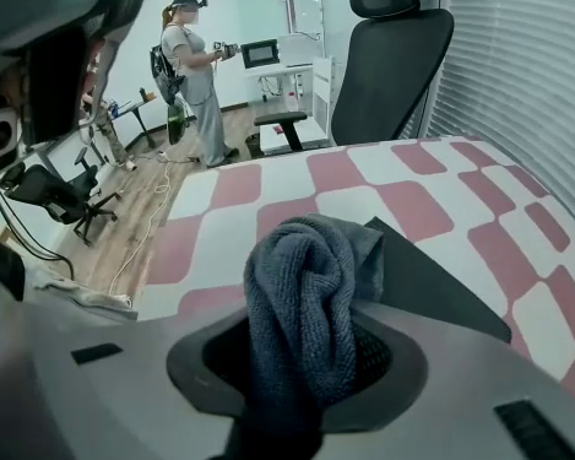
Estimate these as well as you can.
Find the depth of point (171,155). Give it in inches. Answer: 87.6 inches, roughly.
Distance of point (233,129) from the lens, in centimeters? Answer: I'd estimate 237.2 centimeters.
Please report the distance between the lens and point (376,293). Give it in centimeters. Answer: 11.3 centimeters or so.
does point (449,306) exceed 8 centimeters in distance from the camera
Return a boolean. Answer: True
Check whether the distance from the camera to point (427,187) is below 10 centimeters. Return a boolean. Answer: False
